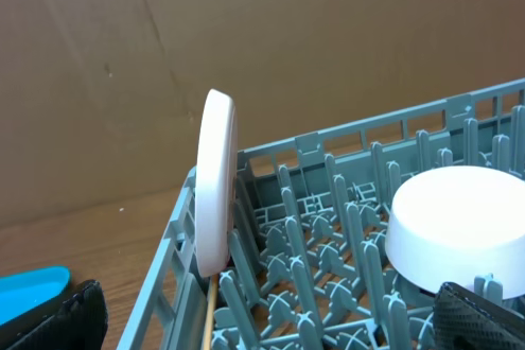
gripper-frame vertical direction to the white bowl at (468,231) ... down
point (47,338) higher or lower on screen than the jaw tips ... lower
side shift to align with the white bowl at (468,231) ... right 13.1 centimetres
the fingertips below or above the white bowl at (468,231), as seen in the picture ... below
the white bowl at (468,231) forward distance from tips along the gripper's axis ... 11.8 centimetres
